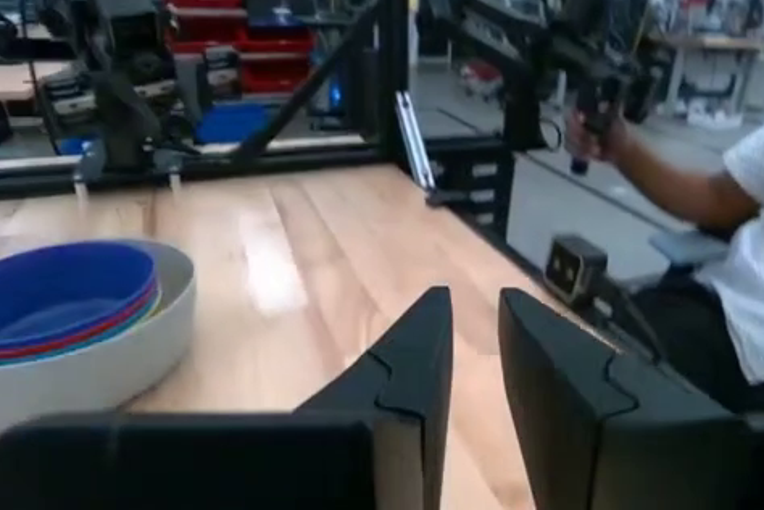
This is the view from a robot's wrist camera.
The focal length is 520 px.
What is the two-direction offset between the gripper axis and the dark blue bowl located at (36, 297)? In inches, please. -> left 10.6 inches; down 4.2 inches
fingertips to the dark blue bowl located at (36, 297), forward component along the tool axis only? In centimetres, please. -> ~20.6 centimetres
